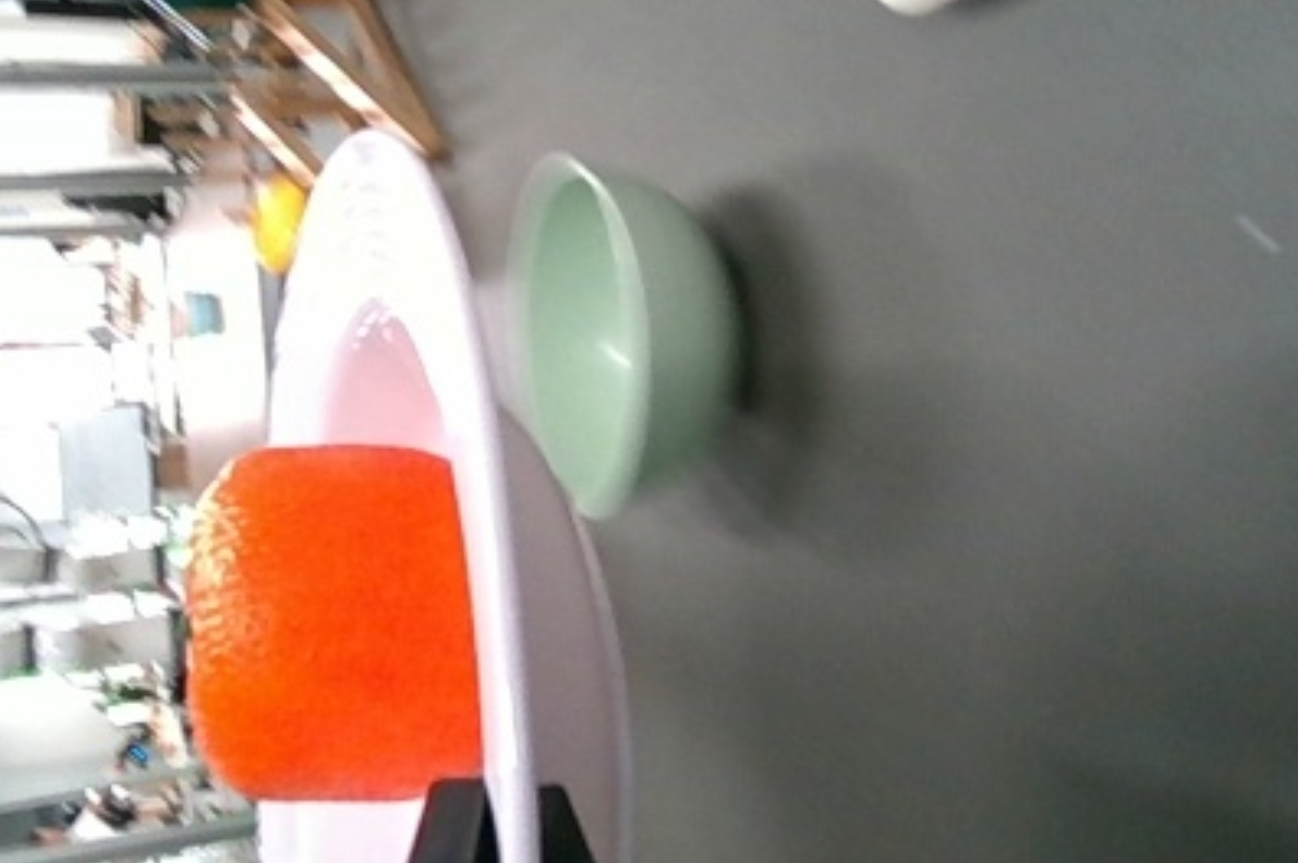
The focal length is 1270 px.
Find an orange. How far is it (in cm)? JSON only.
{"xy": [331, 599], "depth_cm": 19.4}
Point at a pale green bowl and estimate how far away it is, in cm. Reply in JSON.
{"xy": [583, 259], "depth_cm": 52.0}
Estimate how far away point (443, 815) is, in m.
0.15
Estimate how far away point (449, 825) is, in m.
0.15
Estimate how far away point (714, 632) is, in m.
0.52
